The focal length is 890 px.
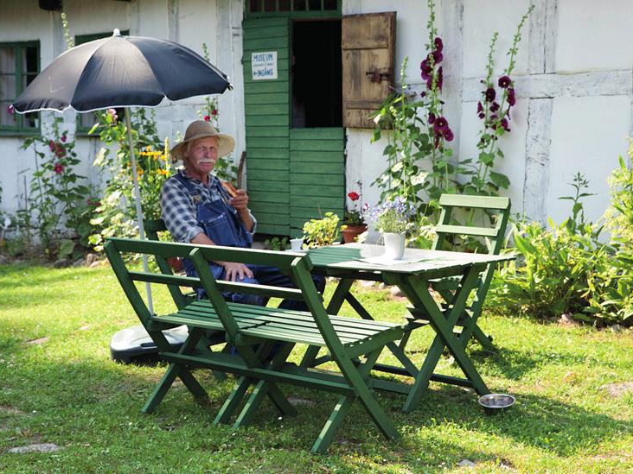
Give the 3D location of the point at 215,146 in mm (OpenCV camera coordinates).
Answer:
(-565, -509, 5021)

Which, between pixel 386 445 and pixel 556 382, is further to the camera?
pixel 556 382

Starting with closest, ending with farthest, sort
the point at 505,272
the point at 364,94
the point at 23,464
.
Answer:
the point at 23,464 < the point at 505,272 < the point at 364,94

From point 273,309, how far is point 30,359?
78.3 inches

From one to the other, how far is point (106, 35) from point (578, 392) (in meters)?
7.43

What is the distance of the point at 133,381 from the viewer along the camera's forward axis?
15.9 ft

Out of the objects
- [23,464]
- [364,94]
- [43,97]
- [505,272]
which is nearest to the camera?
[23,464]

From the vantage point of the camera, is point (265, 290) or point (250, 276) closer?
point (265, 290)

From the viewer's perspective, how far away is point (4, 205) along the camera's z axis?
11.4 metres

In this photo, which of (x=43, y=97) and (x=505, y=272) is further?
(x=505, y=272)

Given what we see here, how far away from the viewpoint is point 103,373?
501 cm

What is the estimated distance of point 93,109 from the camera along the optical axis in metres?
4.32

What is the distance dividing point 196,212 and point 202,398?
3.36 feet

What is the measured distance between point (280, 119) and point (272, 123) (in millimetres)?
110

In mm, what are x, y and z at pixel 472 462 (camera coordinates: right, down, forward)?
(616, 891, 3530)

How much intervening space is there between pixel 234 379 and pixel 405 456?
144 centimetres

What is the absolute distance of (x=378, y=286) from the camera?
7237mm

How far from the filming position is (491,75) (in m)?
6.95

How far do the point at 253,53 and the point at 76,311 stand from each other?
3.17 meters

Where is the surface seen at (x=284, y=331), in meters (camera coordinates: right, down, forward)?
(-0.13, 0.40, 3.79)

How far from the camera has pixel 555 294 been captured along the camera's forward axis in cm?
608

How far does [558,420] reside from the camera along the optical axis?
159 inches

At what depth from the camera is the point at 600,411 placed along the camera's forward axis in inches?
165
